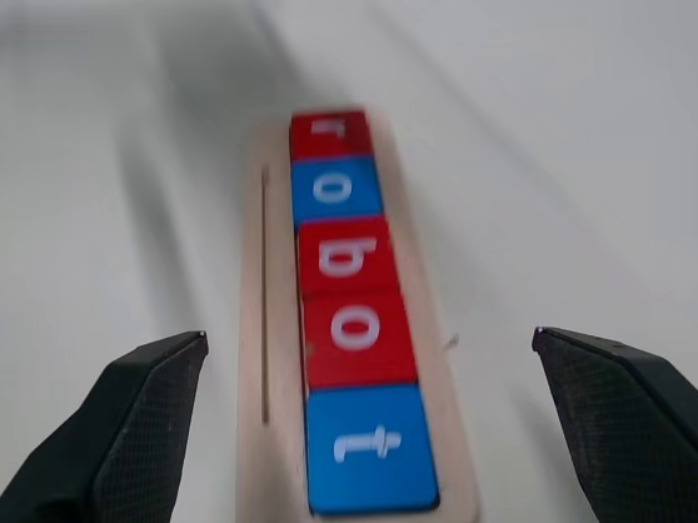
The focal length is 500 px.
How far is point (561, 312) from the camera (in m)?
0.155
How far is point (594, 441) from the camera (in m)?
0.083
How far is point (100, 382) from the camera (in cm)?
7.3
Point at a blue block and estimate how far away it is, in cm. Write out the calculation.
Position in the image: (369, 449)
Opposite edges: (368, 388), (374, 511)
Size in pixels = sqrt((374 - 368)^2 + (511 - 388)^2) = 123 px
Real size ≈ 3.0 cm
Depth = focal length * real size / size in pixels = 500 * 3.0 / 123 = 12.2 cm
